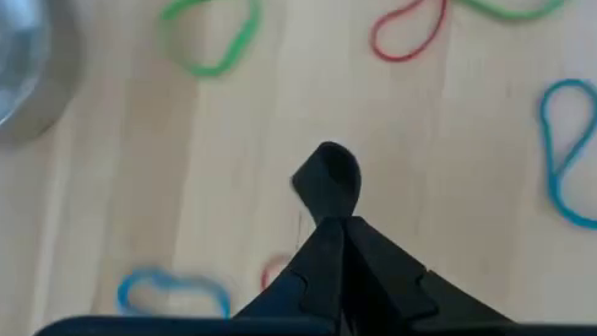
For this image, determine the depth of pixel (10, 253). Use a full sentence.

The depth of pixel (10, 253) is 26.0 cm.

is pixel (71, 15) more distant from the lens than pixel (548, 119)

yes

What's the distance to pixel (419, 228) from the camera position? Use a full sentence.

Pixel (419, 228) has a depth from the camera of 21.9 cm.

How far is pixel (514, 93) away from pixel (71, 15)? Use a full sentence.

Pixel (71, 15) lies at a distance from pixel (514, 93) of about 26.7 cm.

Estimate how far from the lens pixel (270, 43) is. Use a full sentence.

By my estimate, pixel (270, 43) is 23.4 cm from the camera.

